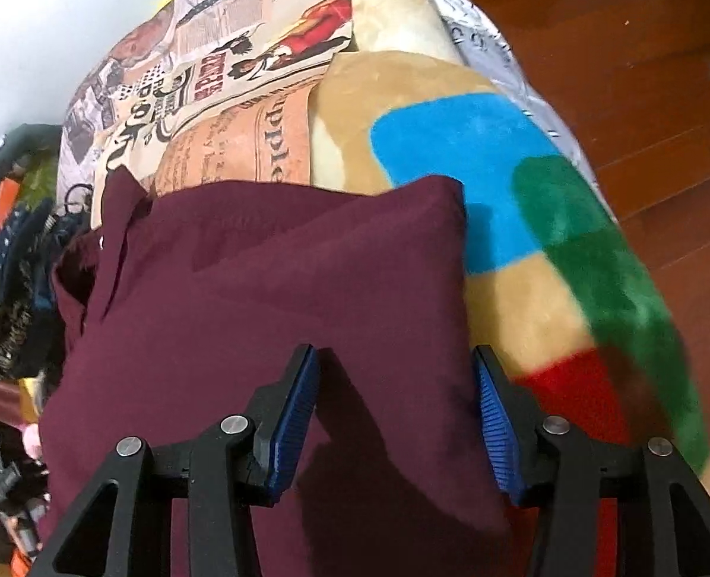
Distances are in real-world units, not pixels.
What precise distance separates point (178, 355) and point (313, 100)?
16.3cm

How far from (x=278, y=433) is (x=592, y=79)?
3.083 ft

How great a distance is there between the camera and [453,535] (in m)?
0.09

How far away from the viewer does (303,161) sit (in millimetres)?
192

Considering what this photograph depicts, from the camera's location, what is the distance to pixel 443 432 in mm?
102

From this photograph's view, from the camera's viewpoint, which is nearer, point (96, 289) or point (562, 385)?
point (562, 385)

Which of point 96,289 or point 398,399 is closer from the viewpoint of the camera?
point 398,399

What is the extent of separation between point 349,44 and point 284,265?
1.022 feet

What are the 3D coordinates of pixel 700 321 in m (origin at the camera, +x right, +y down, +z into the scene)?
(0.605, 0.073, 0.429)

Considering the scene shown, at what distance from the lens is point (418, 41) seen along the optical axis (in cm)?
31.1

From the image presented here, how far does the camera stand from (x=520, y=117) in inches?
7.00

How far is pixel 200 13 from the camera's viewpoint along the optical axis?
0.46 m

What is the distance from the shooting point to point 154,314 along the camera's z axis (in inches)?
7.02

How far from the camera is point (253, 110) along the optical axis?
212 mm

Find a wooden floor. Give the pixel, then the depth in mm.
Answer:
(665, 49), 521 mm

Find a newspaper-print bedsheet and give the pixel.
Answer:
[209, 68]

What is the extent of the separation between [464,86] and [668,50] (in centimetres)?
92.3

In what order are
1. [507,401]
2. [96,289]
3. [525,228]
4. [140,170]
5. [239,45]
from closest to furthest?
1. [507,401]
2. [525,228]
3. [96,289]
4. [140,170]
5. [239,45]

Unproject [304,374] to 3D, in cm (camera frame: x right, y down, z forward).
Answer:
(-1.5, 2.5, 10.4)
